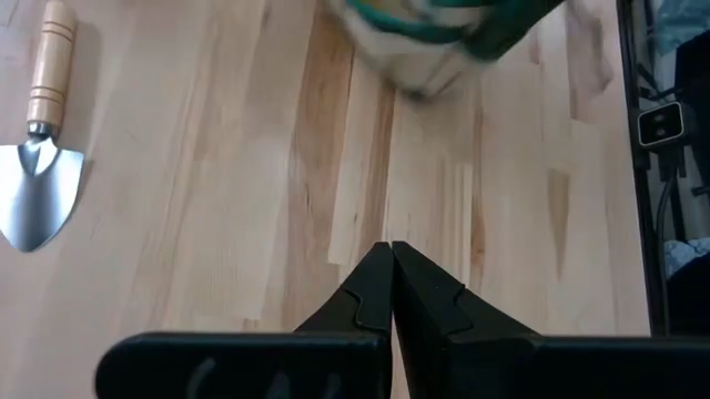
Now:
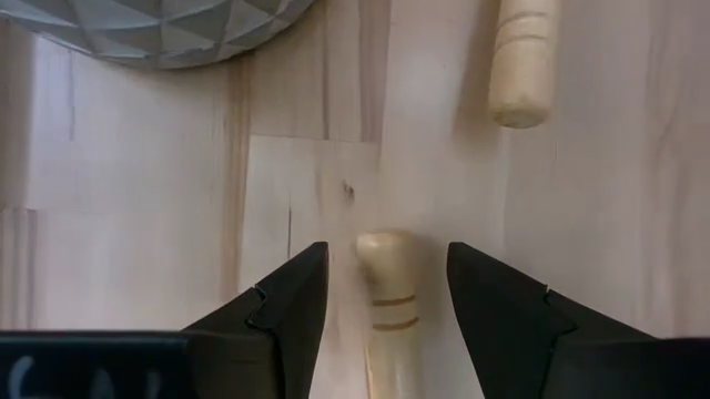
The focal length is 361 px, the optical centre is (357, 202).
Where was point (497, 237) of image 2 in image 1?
[127, 32]
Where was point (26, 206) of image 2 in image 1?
out of view
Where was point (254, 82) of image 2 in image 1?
out of view
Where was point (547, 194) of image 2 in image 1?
[156, 23]
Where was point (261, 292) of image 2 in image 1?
on the gripper
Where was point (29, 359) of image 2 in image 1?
on the gripper
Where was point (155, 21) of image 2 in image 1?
out of view
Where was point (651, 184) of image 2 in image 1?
[206, 31]
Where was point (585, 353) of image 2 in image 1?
on the gripper
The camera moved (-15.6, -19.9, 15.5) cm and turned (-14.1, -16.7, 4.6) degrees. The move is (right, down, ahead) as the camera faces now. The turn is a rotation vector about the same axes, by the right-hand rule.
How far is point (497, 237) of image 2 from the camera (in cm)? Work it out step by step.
Same point in image 1: (127, 32)
Lens distortion: small
Without the rotation = (127, 32) rotated by (14.1, 16.7, -4.6) degrees = (218, -41)
Disparity in x = 218 − 497 = -279 px
Pixels from centre = 218 − 357 = -139 px
Depth = (focal length × move right − pixels from centre × move ahead) ÷ disparity = (361 × (-15.6) − (-139) × 15.5) ÷ (-279) = (-5631.6 − (-2154.5)) ÷ (-279) = -3477.1 ÷ (-279) = 12.5 cm
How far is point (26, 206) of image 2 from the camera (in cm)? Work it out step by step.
Same point in image 1: out of view, so can't triangulate
Depth ≈ 11.7 cm
